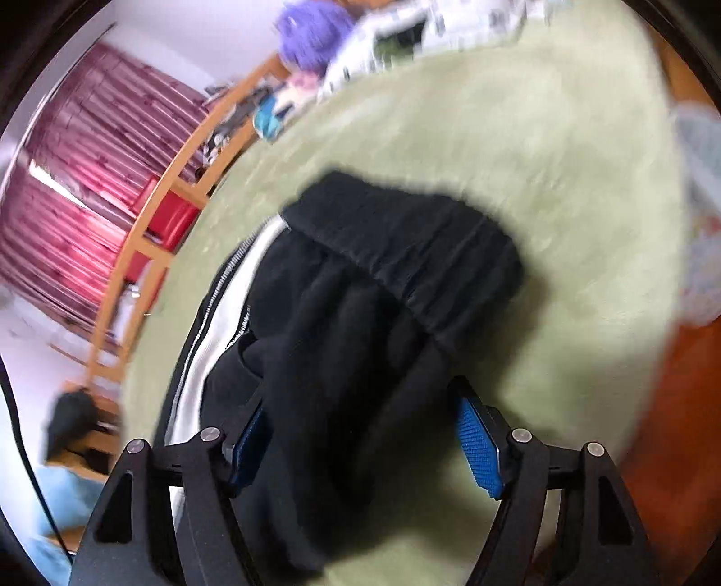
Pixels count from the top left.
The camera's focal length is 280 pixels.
Prompt: Depth ordering question: the gathered waistband at x=405, y=252 in front of the point at x=230, y=286 relative to the camera? Write 1 for yes and 0 for no.
Response: 1

Prompt: Find the distance between the point at x=521, y=201 and the camera. Reply in plain English.
Response: 135 millimetres, roughly.

Prompt: Give me the direct distance from the gathered waistband at x=405, y=252 to the point at x=486, y=249. Reply in plain English.
Response: ~28 millimetres

Prompt: Estimate how far from the lens the point at x=486, y=249 is. Reply in plain English.
Response: 85 millimetres.

Prompt: Camera-wise, the point at x=317, y=132 or the point at x=163, y=232, which is closer? Reply in plain English.
Response: The point at x=317, y=132 is closer to the camera.

Prompt: how far between the point at x=163, y=232 and the point at x=521, y=201
Reply in plain English.
Response: Around 2333 millimetres.

Prompt: Assess if the point at x=413, y=545 is at a larger distance from the camera than the point at x=334, y=165. Write 1 for yes and 0 for no.
Response: 0

